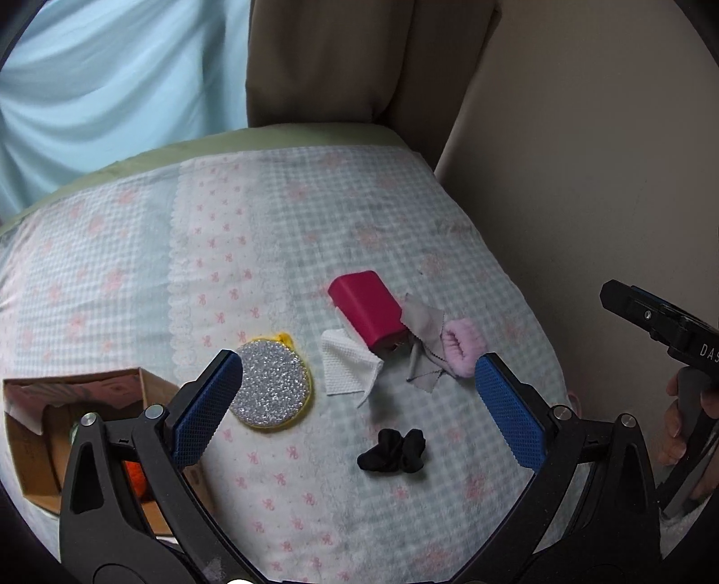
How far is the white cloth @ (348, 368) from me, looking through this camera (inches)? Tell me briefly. The white cloth @ (348, 368) sits about 12.7 in away.
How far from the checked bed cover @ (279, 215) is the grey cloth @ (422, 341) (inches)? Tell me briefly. About 11.7 in apart.
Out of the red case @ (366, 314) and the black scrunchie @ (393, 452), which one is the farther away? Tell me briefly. I think the red case.
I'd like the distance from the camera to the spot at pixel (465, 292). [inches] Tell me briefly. Roughly 16.5 in from the viewpoint.
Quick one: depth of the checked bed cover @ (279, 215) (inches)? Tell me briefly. Its depth is about 17.2 in.
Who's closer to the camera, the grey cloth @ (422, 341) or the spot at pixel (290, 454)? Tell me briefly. Pretty sure it's the spot at pixel (290, 454).
